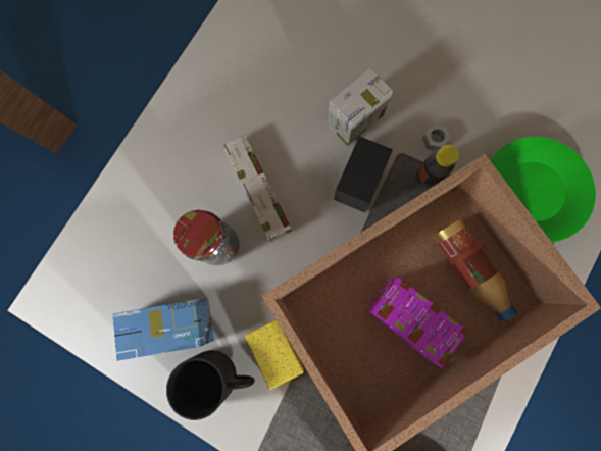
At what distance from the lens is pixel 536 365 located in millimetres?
644

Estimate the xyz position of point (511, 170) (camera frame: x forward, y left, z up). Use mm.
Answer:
(696, -365, 95)

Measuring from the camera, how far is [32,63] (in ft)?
5.762

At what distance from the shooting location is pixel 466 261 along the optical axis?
2.046 feet

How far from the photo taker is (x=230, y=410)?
64.9 centimetres

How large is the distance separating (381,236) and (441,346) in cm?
20.0

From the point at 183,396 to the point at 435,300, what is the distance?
42.9 centimetres

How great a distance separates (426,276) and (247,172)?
345 millimetres

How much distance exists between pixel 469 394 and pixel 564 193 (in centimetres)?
39.2

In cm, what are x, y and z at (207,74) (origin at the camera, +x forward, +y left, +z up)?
(75.1, 17.3, 28.0)

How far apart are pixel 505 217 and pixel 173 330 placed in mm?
523

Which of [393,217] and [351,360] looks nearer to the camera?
[393,217]

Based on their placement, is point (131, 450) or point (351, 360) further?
point (131, 450)

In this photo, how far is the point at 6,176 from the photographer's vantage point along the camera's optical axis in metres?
1.672

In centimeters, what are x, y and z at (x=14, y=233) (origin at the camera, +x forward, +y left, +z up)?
(162.9, 115.4, -3.1)

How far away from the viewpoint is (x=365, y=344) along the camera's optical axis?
0.656 metres

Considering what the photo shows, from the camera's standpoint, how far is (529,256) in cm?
60.6

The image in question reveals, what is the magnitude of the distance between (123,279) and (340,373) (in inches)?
15.70

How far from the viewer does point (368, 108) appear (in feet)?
2.075

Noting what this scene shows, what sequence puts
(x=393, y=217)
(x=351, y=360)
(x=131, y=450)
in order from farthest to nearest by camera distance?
(x=131, y=450) > (x=351, y=360) > (x=393, y=217)

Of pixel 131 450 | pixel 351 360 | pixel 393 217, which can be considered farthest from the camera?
pixel 131 450

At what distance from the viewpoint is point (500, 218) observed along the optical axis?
2.031 ft
